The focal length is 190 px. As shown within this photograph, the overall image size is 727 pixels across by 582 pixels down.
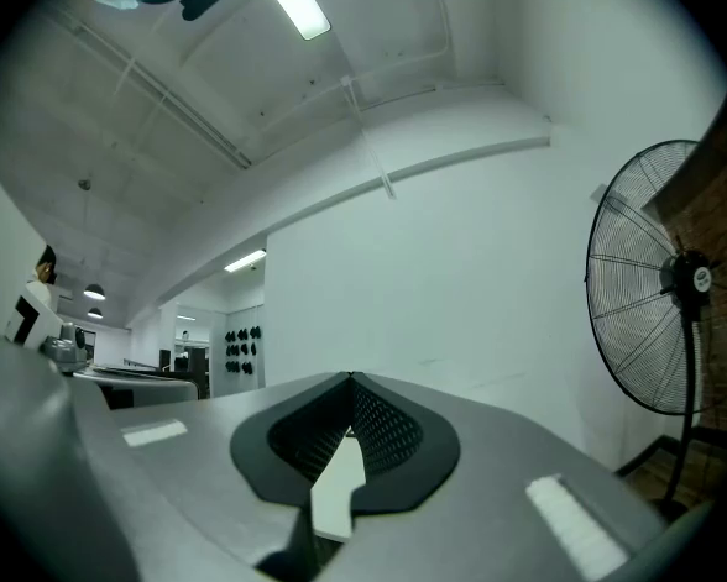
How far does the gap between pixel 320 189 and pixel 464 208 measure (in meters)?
0.966

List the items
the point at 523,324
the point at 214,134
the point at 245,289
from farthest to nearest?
the point at 245,289
the point at 214,134
the point at 523,324

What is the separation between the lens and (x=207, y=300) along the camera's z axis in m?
3.618

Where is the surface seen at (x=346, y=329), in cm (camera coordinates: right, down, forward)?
(-8.6, 19.9, 95.6)

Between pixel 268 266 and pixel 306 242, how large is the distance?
35.4cm

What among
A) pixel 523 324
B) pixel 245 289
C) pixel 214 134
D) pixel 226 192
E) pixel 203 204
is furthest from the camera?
pixel 245 289

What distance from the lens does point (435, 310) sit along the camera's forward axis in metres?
0.831

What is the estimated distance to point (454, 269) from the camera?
84.5 centimetres

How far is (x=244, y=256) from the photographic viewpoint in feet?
5.325

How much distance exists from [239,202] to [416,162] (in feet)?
5.983

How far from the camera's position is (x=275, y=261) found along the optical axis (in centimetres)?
127.6

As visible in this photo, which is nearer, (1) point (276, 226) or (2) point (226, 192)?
(1) point (276, 226)

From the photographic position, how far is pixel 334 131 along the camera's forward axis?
4.681 feet

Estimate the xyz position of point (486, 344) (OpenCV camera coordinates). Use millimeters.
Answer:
(530, 231, 719)

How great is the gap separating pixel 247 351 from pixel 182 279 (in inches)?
80.25

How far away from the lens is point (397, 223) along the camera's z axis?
101.2 centimetres

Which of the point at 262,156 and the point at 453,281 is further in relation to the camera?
the point at 262,156

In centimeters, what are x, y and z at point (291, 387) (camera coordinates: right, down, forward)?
(-3.7, 5.0, 8.7)

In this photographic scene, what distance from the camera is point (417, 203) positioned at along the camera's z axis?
3.289ft

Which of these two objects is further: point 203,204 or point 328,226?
point 203,204

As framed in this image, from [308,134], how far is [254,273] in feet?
9.524

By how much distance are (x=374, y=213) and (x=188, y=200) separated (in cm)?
336.7

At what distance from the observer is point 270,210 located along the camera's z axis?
139.3 cm
